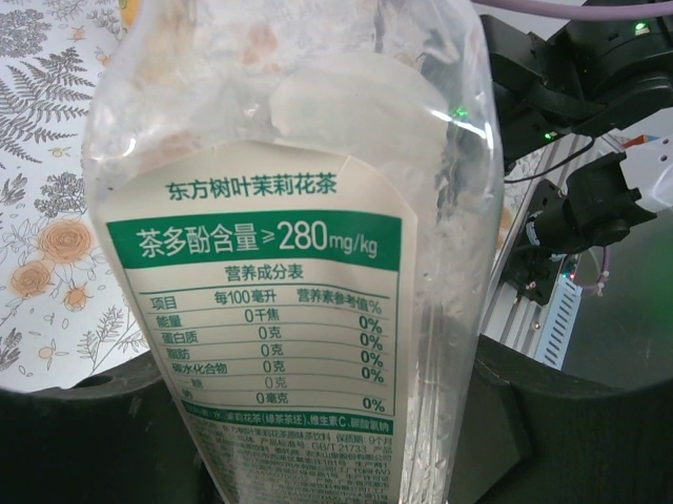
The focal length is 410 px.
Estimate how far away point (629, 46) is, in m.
0.253
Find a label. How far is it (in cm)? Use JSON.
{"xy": [265, 254], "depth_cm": 6.1}
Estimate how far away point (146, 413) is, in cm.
6.5
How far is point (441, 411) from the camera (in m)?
0.078
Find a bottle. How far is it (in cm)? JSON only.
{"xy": [292, 163], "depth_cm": 5.6}
